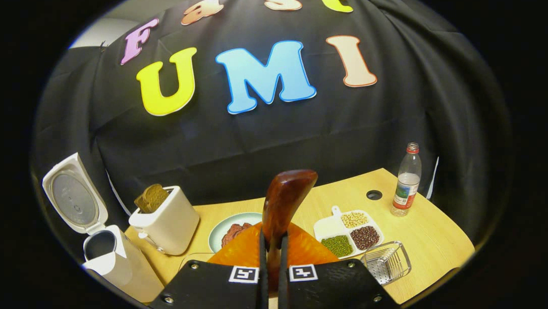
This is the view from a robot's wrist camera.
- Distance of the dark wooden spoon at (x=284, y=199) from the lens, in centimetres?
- Its depth is about 8.9 centimetres.
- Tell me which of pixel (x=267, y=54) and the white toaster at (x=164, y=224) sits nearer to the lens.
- The white toaster at (x=164, y=224), I think.
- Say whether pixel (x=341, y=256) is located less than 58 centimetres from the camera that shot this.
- Yes.
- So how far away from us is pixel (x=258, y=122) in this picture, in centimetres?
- 66.7 centimetres.
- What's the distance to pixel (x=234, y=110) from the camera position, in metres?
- It's 0.647 metres away.
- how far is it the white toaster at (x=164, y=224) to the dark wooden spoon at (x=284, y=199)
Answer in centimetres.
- It's about 42.7 centimetres.
